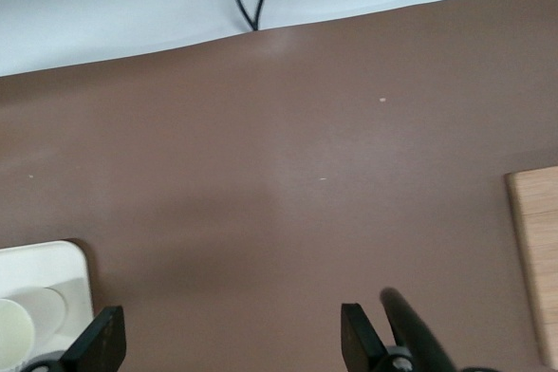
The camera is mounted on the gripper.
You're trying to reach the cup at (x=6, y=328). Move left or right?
left

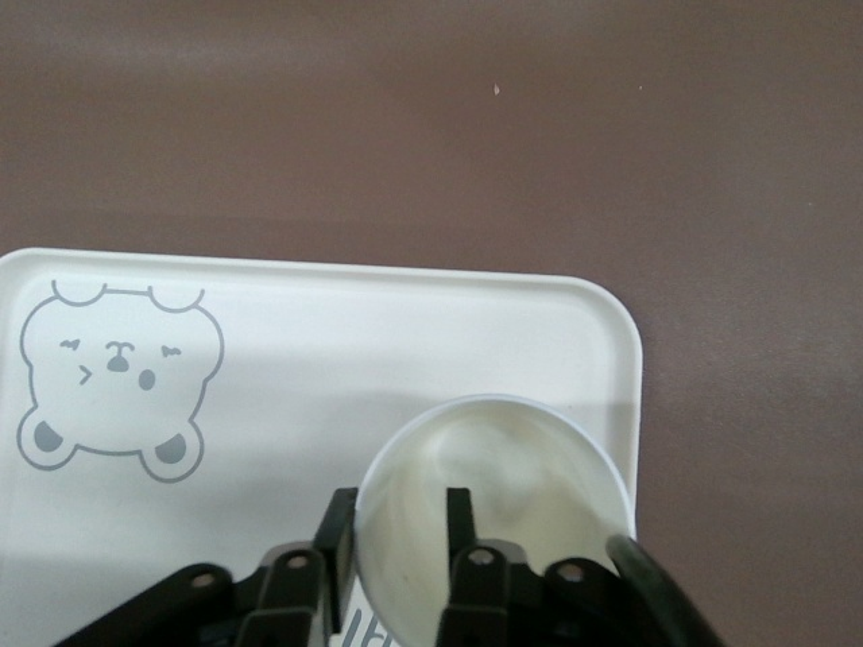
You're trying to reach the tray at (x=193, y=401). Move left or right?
left

